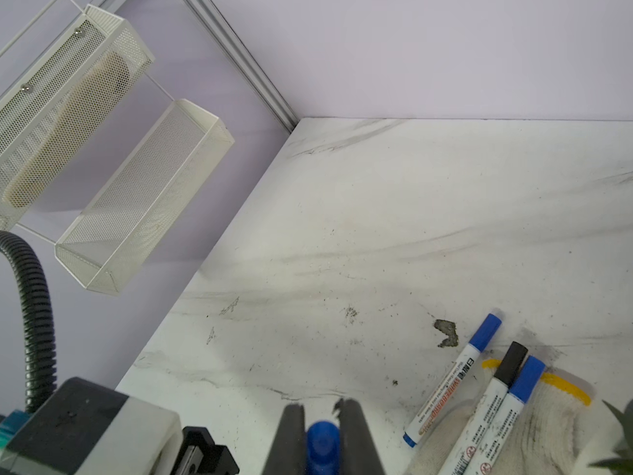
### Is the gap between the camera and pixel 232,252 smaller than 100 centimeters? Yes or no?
yes

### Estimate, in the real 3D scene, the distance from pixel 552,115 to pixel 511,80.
around 0.063 meters

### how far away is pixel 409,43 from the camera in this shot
around 0.427 meters

